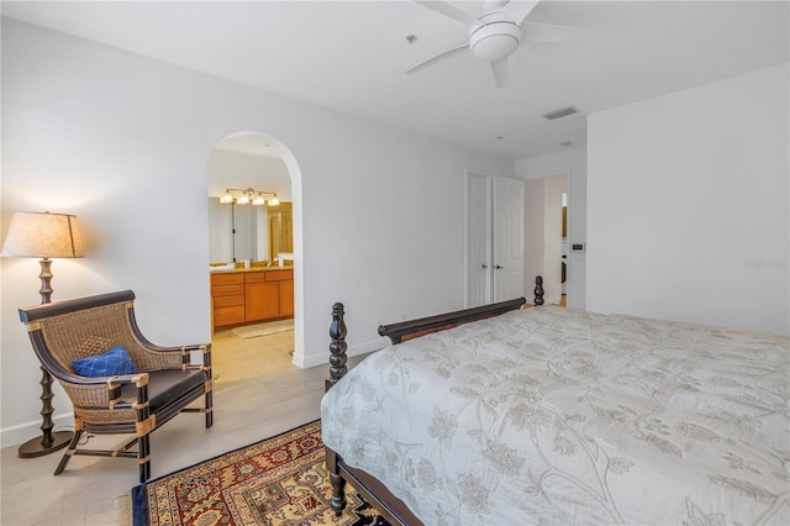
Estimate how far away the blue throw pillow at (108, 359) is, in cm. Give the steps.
Edge pixels: (74, 371), (132, 358)
True size ≈ 34.5 cm
Apparent size = √((132 − 74)² + (371 − 358)²) = 59 px
Focal length ≈ 350 px
Distance from the camera = focal length × true size / apparent size = 350 × 34.5 / 59 = 204.7 cm
